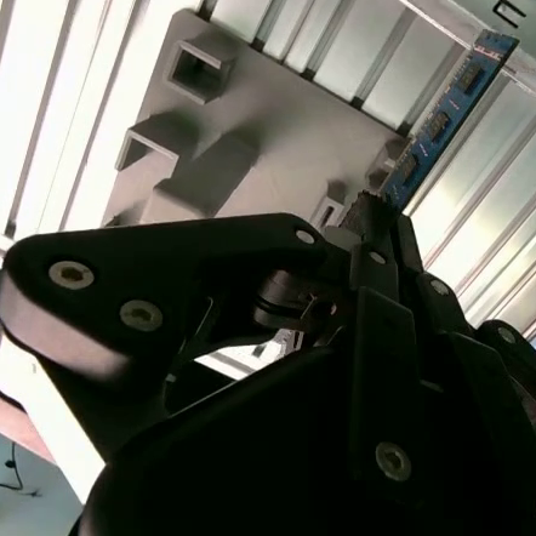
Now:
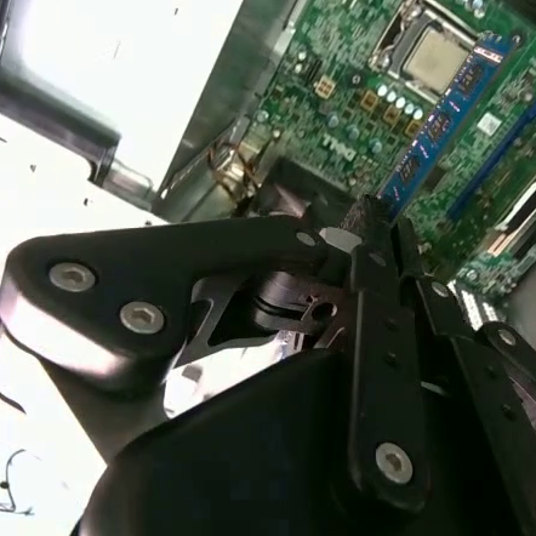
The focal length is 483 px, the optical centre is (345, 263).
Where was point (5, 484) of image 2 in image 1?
[11, 463]
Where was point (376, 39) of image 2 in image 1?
out of view
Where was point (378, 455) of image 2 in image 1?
on the gripper
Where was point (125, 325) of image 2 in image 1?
on the gripper
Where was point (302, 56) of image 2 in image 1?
out of view
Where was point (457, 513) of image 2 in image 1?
on the gripper
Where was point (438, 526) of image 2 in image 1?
on the gripper
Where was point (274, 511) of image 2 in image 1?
on the gripper
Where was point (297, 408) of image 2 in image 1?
on the gripper
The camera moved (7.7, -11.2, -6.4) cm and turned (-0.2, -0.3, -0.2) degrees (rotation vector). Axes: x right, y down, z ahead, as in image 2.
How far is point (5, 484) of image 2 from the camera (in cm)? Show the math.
Match in image 1: (11, 463)
Lens distortion: too large to triangulate
Estimated depth ≈ 166.3 cm
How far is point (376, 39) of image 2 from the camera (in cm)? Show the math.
Match in image 1: out of view, so can't triangulate
Estimated depth ≈ 31.3 cm
